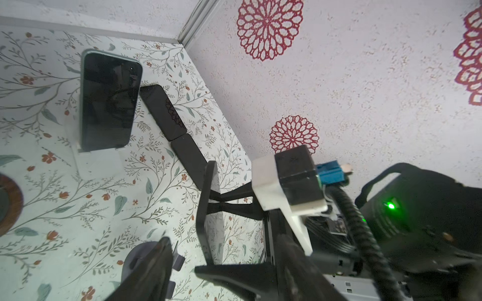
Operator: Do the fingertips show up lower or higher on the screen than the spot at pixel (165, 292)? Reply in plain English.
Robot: In the shot, the fingertips appear higher than the spot at pixel (165, 292).
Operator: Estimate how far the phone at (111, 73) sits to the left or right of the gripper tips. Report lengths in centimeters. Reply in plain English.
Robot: Seen from the wrist camera, the phone at (111, 73) is offset from the fingertips by 15 cm left.
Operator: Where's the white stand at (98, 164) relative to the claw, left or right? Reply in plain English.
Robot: To bring the tool in line with the white stand at (98, 164), nudge it left.
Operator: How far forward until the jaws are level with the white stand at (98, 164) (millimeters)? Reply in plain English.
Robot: Looking down the gripper's axis, the fingertips are behind the white stand at (98, 164) by 201 mm.
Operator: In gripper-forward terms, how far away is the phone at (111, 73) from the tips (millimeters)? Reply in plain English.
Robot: Looking down the gripper's axis, the fingertips are behind the phone at (111, 73) by 182 mm.
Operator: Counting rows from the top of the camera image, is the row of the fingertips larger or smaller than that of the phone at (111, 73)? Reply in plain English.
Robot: The row number is larger for the fingertips.
